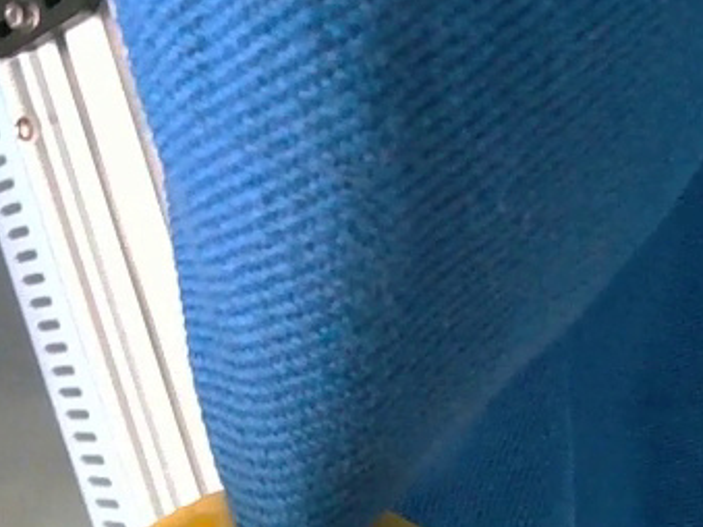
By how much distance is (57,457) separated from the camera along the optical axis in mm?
391

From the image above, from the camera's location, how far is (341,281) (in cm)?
6.2

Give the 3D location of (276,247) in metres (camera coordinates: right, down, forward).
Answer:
(-0.006, -0.001, 0.060)

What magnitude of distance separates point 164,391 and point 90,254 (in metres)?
0.064

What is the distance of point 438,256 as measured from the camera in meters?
0.066

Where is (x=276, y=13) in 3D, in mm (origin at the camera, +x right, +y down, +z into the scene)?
(-5, -16, 52)

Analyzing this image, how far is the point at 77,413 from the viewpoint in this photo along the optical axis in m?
0.370

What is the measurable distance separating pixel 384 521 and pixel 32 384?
1.120ft

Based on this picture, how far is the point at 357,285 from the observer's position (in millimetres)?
62

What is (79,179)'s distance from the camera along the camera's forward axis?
1.060 ft

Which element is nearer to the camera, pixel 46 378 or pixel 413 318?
pixel 413 318

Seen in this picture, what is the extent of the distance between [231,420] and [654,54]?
0.046 meters

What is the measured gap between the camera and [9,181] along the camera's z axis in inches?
13.83

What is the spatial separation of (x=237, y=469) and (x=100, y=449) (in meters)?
0.322

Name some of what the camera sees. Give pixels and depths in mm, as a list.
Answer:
- blue cloth [444, 142]: 60 mm

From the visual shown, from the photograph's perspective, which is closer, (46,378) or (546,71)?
(546,71)

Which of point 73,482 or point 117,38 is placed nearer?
point 117,38

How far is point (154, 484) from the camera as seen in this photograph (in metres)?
0.353
